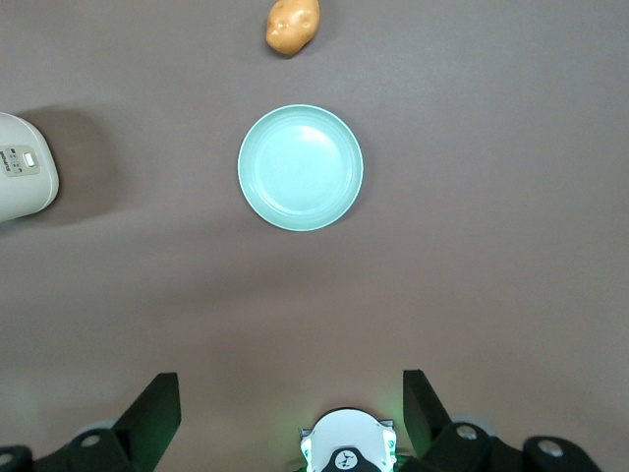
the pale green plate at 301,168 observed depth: 0.613 m.
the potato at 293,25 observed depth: 0.521 m.
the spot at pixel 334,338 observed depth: 0.700 m.
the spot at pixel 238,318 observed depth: 0.693 m.
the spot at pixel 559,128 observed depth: 0.599 m.
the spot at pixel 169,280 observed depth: 0.676 m.
